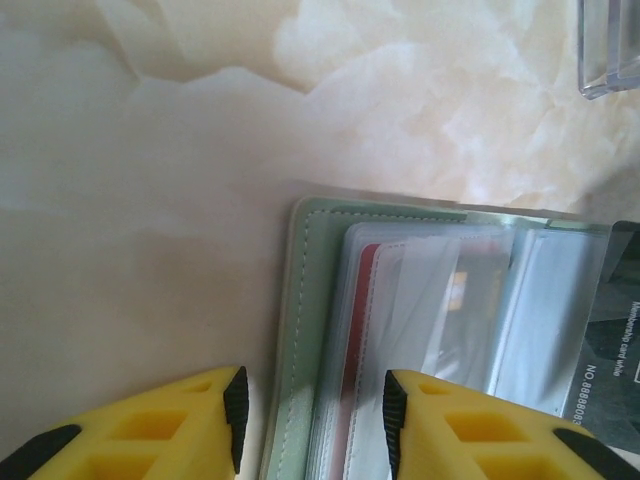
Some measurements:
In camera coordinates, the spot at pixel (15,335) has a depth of three inches.
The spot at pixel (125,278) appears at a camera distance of three inches.
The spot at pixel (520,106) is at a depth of five inches.
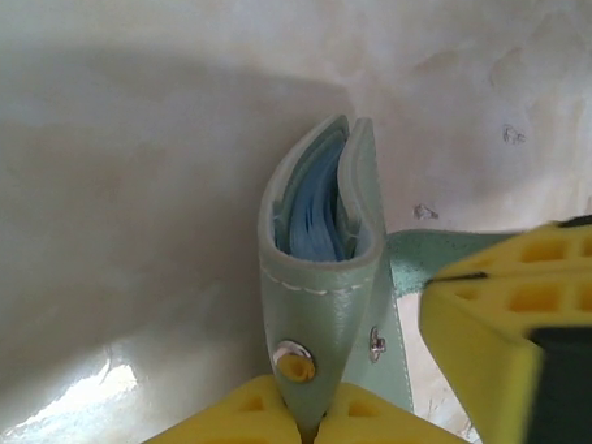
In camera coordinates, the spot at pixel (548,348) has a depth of three inches.
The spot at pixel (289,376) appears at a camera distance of three inches.
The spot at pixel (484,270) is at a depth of five inches.
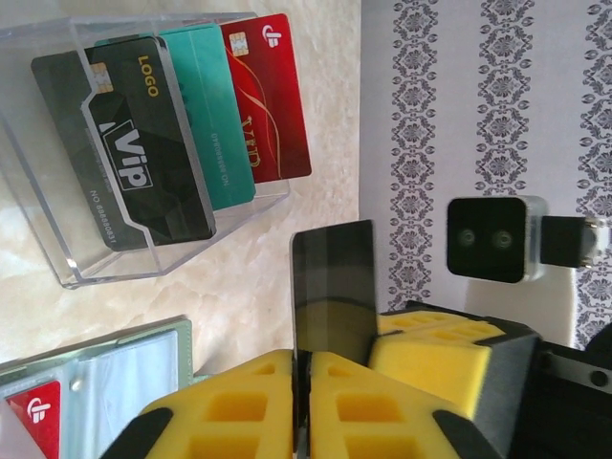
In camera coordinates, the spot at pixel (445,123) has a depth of twenty-four inches.
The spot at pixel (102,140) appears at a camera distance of six inches.
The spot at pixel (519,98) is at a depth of twenty-two inches.
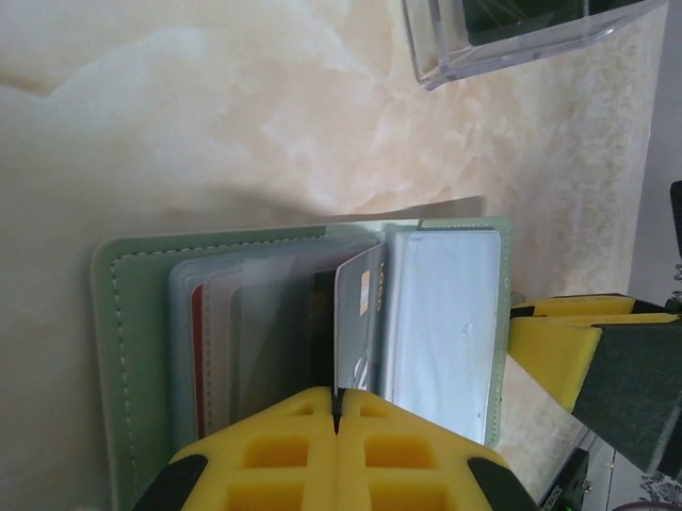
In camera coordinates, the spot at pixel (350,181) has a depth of five inches.
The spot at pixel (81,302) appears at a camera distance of three inches.
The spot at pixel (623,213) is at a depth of sixteen inches.
